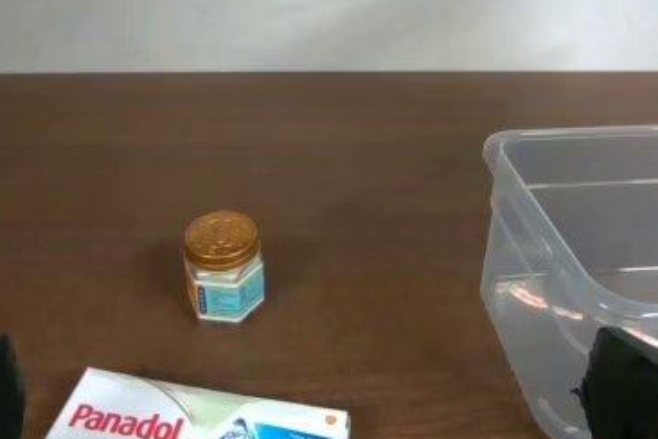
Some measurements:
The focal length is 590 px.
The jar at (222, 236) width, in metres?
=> around 0.041m
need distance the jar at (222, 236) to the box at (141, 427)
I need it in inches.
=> around 4.0in
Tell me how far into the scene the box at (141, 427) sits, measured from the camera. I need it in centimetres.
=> around 23.8cm
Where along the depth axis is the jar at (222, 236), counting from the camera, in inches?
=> around 12.2in
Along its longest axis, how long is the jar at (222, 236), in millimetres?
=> around 60mm
